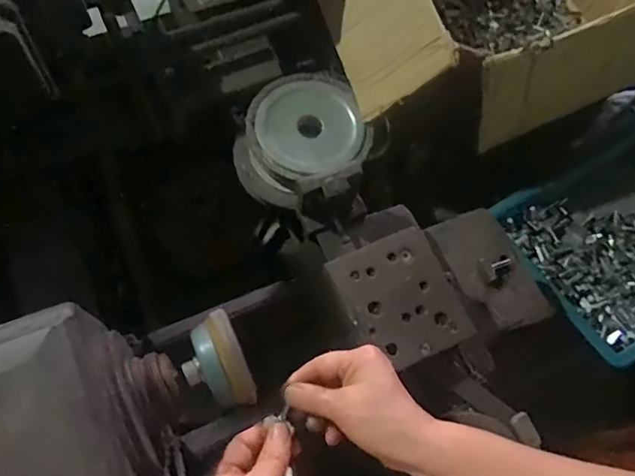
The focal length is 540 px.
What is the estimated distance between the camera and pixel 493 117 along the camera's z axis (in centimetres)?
68.4

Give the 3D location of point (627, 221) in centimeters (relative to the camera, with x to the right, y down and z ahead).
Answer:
(42.8, -2.2, 76.5)

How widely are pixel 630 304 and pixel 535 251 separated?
0.429 ft

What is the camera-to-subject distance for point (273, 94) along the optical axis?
2.323 ft

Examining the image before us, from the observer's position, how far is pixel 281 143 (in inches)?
26.85

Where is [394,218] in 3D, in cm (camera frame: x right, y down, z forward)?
(7.9, -2.1, 55.9)

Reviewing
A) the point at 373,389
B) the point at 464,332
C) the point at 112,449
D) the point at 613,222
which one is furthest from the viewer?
the point at 613,222

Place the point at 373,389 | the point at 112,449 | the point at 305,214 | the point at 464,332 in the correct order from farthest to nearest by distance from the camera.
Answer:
the point at 305,214, the point at 464,332, the point at 373,389, the point at 112,449

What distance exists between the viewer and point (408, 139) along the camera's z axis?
2.425 ft

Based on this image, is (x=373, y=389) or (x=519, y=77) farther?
(x=519, y=77)

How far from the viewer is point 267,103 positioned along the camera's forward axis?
27.62 inches

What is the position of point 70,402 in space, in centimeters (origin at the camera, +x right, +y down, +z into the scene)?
(-15.3, 10.2, 32.6)

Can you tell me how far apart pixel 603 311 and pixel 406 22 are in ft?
1.456

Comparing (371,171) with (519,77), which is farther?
(371,171)

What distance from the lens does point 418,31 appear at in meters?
0.658

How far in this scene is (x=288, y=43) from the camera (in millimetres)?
811

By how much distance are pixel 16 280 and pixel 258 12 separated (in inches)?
19.89

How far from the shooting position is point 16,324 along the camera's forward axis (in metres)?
0.352

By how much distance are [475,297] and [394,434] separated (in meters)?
0.243

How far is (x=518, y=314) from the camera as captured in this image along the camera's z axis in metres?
0.571

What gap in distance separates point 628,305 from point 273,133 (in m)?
0.507

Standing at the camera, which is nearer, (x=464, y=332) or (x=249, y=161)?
(x=464, y=332)

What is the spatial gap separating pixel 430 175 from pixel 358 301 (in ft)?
1.126
